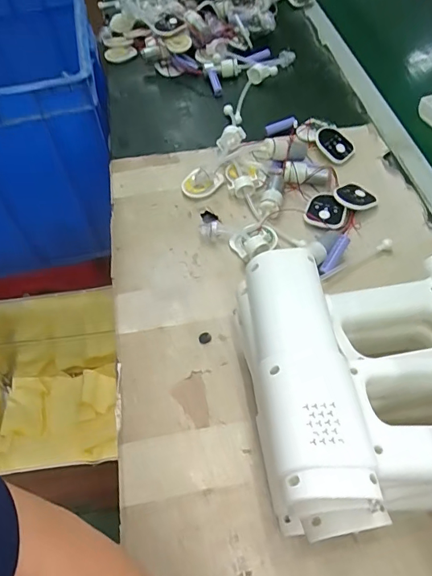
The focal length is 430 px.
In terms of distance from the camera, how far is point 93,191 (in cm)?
79.8

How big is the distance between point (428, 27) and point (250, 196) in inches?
52.08

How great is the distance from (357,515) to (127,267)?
0.358 metres

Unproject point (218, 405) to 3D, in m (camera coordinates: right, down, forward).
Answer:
(0.003, 0.116, 0.416)

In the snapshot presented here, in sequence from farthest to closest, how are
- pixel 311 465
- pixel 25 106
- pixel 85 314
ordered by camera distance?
pixel 85 314 > pixel 25 106 > pixel 311 465

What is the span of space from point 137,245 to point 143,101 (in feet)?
1.019

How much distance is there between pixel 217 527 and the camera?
0.355 metres

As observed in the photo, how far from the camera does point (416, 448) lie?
0.932 feet

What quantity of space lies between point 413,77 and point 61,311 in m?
1.417

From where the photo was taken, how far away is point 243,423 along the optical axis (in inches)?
15.65

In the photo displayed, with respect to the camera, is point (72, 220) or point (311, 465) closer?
point (311, 465)

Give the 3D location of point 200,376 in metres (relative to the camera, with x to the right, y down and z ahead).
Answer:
(-0.017, 0.091, 0.436)

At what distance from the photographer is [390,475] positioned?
0.279 meters

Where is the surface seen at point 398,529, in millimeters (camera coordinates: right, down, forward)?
(149, 198, 344)

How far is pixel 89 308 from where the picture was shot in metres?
1.028

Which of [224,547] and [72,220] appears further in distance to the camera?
[72,220]

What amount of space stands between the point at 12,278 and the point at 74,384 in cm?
41.4

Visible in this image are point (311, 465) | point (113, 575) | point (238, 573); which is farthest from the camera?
point (238, 573)

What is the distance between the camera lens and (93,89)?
1.988ft

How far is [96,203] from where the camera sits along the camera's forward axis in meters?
0.816

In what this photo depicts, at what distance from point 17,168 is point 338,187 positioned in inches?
20.21

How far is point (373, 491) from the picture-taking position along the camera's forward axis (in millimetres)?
259

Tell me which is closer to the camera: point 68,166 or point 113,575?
point 113,575
